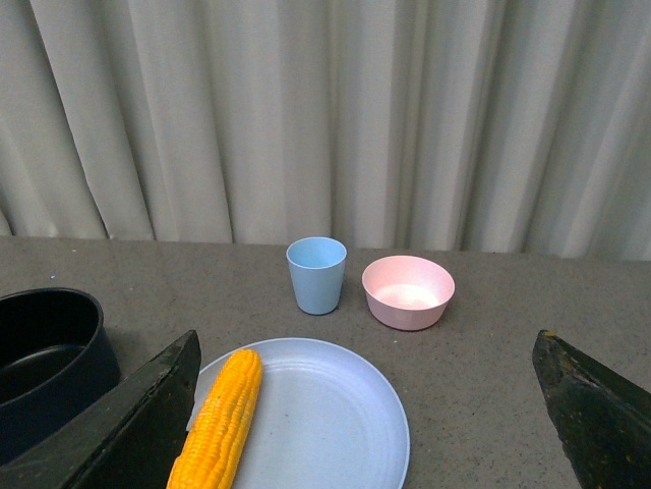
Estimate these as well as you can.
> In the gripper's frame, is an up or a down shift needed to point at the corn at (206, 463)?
down
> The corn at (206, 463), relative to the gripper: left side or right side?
left
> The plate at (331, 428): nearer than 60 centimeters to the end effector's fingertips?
yep
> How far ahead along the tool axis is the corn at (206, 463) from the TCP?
about 107 millimeters
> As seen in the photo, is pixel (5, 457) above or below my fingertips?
below
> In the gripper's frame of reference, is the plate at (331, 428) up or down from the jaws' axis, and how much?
down 272 millimeters
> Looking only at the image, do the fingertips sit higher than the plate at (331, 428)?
yep
